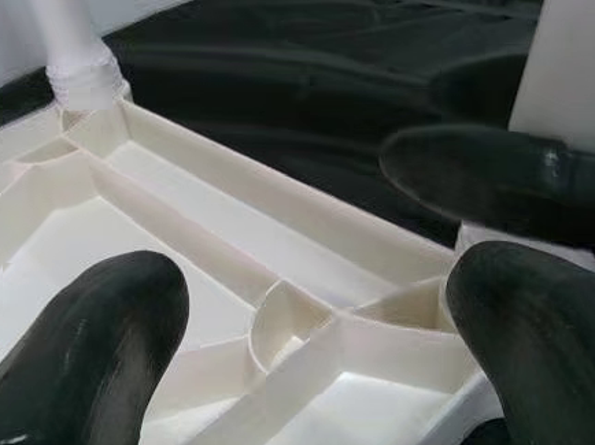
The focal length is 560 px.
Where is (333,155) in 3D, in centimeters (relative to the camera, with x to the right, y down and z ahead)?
(2.4, -4.3, 37.1)

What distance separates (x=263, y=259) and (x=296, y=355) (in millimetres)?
74

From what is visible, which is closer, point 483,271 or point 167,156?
point 483,271

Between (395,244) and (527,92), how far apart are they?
0.307 ft

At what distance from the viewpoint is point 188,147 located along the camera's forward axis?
1.118ft

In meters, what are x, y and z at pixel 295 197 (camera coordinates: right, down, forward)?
(-0.001, -0.012, 0.276)

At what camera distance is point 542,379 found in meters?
0.074

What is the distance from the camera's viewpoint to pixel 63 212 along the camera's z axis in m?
0.327

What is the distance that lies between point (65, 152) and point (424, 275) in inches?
10.01

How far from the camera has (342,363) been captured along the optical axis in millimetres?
214

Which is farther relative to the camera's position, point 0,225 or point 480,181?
point 0,225

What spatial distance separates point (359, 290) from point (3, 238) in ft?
0.627

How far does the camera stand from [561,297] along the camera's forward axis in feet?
0.242

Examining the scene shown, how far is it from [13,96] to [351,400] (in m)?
0.448

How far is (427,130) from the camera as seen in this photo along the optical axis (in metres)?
0.157

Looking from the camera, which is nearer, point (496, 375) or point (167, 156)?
point (496, 375)

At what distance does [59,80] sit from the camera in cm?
35.0

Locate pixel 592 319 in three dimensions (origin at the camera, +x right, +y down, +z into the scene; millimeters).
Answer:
(35, 12, 68)

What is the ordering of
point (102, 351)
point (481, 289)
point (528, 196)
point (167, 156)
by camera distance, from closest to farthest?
point (102, 351) < point (481, 289) < point (528, 196) < point (167, 156)

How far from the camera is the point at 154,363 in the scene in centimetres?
8.6

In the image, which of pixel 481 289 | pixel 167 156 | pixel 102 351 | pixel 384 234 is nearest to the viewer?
pixel 102 351

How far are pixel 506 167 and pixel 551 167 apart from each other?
1.0 cm

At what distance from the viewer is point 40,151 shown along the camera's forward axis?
1.171ft
